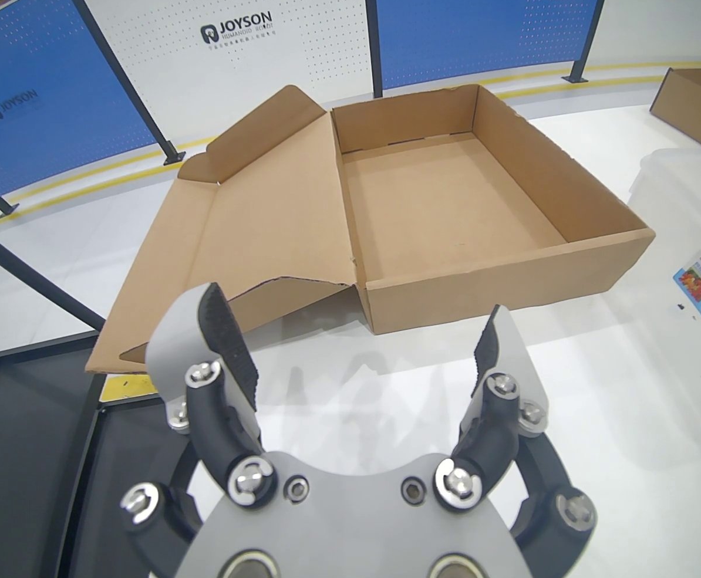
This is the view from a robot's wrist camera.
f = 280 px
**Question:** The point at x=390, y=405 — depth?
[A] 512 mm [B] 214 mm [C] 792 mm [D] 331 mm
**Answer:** [B] 214 mm

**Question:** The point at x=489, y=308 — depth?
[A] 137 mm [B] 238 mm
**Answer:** [B] 238 mm

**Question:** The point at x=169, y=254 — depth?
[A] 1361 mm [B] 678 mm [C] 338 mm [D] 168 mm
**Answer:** [C] 338 mm

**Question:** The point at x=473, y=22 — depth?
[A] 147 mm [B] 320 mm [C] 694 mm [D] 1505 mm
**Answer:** [D] 1505 mm

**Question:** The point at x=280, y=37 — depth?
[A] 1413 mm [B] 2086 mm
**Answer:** [A] 1413 mm

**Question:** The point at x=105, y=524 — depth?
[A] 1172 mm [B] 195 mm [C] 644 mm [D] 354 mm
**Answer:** [D] 354 mm

